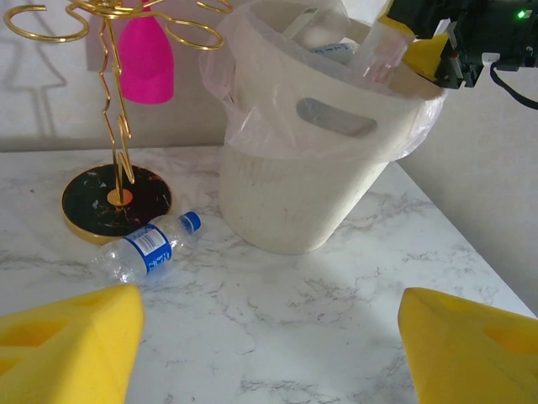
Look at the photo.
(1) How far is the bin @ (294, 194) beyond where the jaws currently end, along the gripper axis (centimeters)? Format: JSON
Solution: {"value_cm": 31.6}
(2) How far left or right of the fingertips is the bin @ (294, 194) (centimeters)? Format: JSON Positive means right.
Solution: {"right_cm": 2.9}
